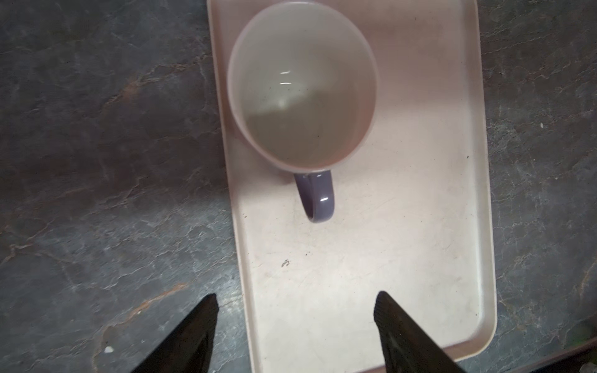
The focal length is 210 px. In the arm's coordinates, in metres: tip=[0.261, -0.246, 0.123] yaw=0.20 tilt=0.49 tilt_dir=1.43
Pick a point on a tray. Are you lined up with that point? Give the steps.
Tray: pixel (405, 240)
Where the gripper would land: (276, 240)
Offset right in the picture ≈ 0.138 m
Offset up in the picture ≈ -0.007 m
Picture right, in the arm's axes = (cos(yaw), sin(yaw)) = (cos(0.20), sin(0.20)) = (0.980, 0.199)
Picture up, in the arm's axes = (-sin(yaw), cos(yaw)) = (-0.199, 0.980)
Move = offset right × picture right + offset up × picture up = 0.138 × (0.980, 0.199) + (-0.007) × (-0.199, 0.980) = (0.137, 0.021) m
Goal = tip + move = (0.261, -0.246) + (0.137, 0.021) = (0.398, -0.225) m
Length of the move = √(0.137² + 0.021²) = 0.139 m
Lined up (within 0.02 m)? 0.139 ≥ 0.02, so no
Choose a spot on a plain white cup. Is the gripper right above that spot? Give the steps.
Plain white cup: pixel (301, 123)
Where the gripper would land: (276, 240)
Offset right in the picture ≈ 0.023 m
Offset up in the picture ≈ 0.103 m
Picture right, in the arm's axes = (cos(yaw), sin(yaw)) = (cos(0.20), sin(0.20)) = (0.980, 0.199)
Picture up, in the arm's axes = (-sin(yaw), cos(yaw)) = (-0.199, 0.980)
Move = offset right × picture right + offset up × picture up = 0.023 × (0.980, 0.199) + 0.103 × (-0.199, 0.980) = (0.002, 0.106) m
Goal = tip + move = (0.261, -0.246) + (0.002, 0.106) = (0.263, -0.140) m
Length of the move = √(0.002² + 0.106²) = 0.106 m
Lined up (within 0.02 m)? 0.106 ≥ 0.02, so no
